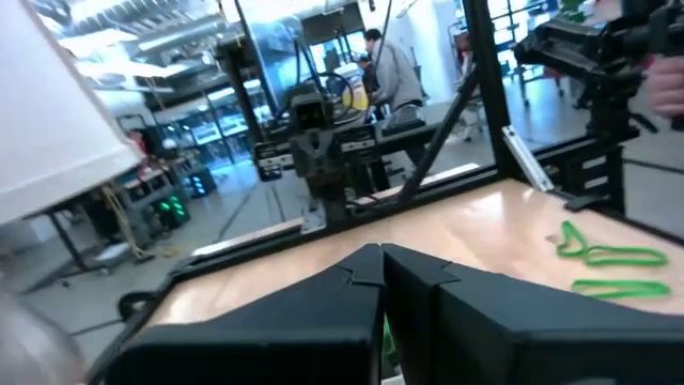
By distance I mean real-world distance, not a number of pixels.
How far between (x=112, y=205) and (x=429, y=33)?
3.877 metres

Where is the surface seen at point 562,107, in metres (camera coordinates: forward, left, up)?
(3.600, -2.287, 0.930)

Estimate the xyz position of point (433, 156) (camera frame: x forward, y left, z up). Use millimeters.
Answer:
(686, -175, 78)

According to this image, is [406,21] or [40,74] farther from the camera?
[406,21]

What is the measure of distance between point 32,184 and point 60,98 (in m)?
0.074

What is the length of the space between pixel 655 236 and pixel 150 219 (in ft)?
14.286

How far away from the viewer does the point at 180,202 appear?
4.113 m

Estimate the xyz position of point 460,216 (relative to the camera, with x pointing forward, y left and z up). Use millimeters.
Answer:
(608, -203, -36)

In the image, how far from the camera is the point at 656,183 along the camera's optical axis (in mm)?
2039

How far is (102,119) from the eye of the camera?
25.7cm

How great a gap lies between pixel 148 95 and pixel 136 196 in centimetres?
131.5

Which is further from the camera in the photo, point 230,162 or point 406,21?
point 230,162

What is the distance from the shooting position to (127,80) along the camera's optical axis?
4.231m

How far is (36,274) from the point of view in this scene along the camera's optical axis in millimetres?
3687

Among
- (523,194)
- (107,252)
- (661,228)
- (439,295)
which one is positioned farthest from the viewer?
(107,252)

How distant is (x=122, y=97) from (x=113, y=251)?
1905 millimetres

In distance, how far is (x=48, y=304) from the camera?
3203 millimetres

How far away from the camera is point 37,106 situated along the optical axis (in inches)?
8.29

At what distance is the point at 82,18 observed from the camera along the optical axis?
3.464 m

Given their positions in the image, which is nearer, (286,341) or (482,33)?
(286,341)

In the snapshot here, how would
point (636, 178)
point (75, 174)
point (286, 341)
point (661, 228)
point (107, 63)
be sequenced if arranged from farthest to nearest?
point (107, 63) → point (636, 178) → point (661, 228) → point (75, 174) → point (286, 341)

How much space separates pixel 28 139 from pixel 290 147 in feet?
1.053

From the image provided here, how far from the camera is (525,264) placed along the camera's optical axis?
426mm
